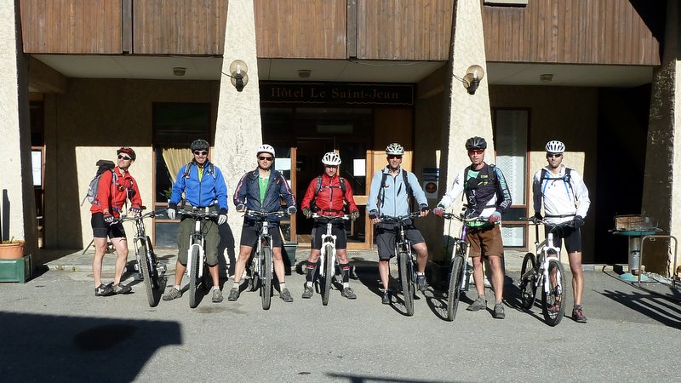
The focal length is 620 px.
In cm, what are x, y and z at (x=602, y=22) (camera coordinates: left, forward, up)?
(-427, 1012, 276)

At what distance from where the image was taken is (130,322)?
665 centimetres

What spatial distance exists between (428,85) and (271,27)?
3431mm

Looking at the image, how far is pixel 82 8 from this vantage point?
956 cm

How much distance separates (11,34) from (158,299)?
478 cm

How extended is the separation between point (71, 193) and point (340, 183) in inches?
264

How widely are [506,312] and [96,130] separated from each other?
890cm

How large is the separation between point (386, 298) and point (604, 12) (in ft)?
20.1

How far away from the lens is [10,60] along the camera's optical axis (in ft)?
30.4

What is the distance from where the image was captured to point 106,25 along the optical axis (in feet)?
31.4

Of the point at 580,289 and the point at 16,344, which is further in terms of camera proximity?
the point at 580,289

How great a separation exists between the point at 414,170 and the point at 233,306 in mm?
6369

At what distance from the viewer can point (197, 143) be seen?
7508 mm

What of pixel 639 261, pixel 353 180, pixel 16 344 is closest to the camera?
pixel 16 344

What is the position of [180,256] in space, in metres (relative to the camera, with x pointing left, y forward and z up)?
(1.93, 7.50, -0.79)

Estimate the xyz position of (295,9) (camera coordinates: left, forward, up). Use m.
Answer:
(0.70, 9.74, 2.85)

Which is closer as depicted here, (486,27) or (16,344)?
(16,344)

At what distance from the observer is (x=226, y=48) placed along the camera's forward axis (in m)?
9.48

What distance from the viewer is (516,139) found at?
43.3 ft

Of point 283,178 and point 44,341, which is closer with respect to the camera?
point 44,341

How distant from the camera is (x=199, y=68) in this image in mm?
11062

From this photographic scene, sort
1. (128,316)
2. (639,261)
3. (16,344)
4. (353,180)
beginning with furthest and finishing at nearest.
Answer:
(353,180) > (639,261) > (128,316) > (16,344)

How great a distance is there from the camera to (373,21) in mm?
9836
